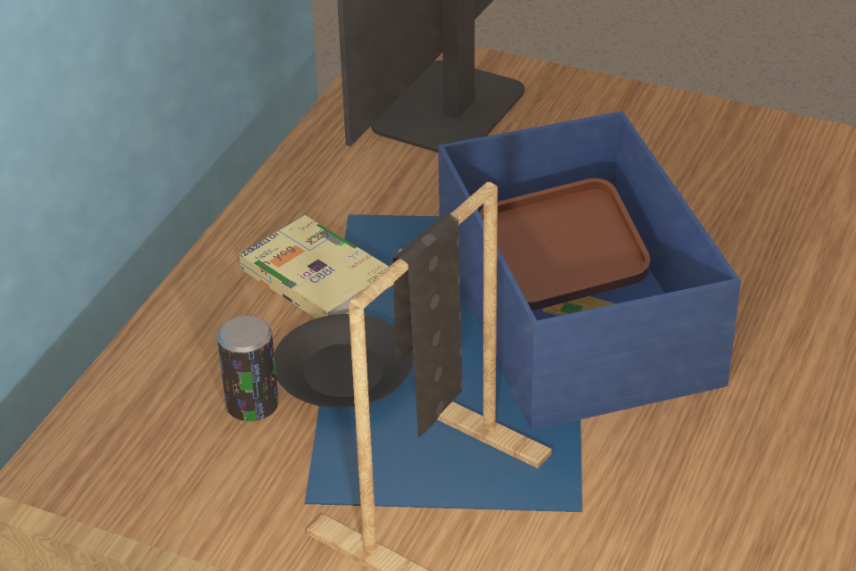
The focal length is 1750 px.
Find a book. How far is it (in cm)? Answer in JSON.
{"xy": [311, 267], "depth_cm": 233.9}
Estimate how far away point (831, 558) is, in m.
1.96
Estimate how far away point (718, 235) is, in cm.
242.1
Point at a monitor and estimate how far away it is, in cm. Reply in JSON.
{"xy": [399, 57], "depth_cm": 245.4}
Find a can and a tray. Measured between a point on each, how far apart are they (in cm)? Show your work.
Can: pixel (248, 368), depth ≈ 209.0 cm
Tray: pixel (570, 243), depth ≈ 227.2 cm
Gap across the image ≈ 42.8 cm
Depth gap = 227.2 - 209.0 = 18.2 cm
Straight-line distance = sqrt(gap across the image^2 + depth gap^2) = sqrt(42.8^2 + 18.2^2) = 46.5 cm
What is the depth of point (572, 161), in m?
2.38
